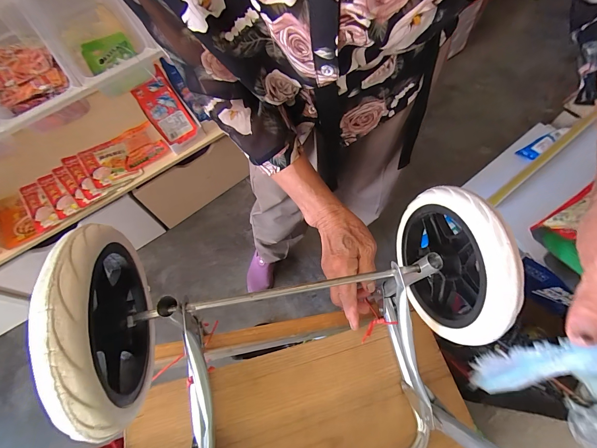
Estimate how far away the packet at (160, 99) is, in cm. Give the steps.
Endpoints: (154, 65), (197, 133)
Real span ≈ 26.7 cm
Span in pixels = sqrt((197 - 154)^2 + (133 - 65)^2) = 80 px
Focal length ≈ 290 px
Depth = focal length * real span / span in pixels = 290 * 26.7 / 80 = 96.8 cm
